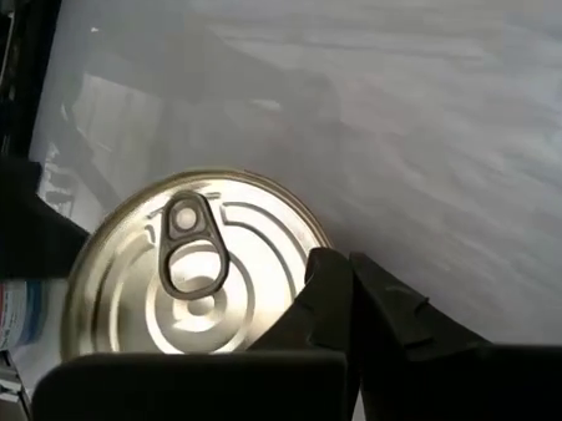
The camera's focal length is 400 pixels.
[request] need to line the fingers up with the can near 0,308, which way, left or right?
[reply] left
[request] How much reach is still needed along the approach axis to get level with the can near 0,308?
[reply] about 167 mm
